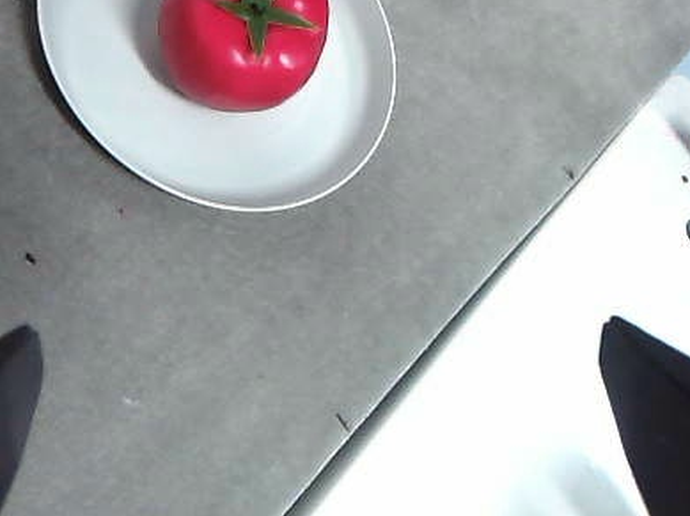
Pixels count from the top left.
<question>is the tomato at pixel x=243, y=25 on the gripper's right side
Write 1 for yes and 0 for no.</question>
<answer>0</answer>
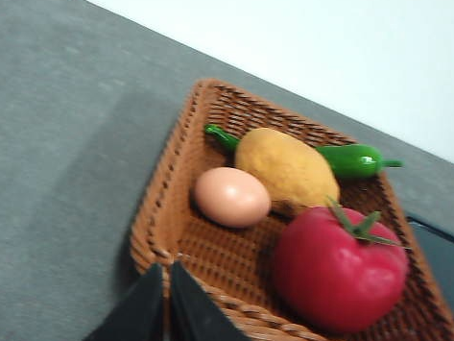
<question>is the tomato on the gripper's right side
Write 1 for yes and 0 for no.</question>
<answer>1</answer>
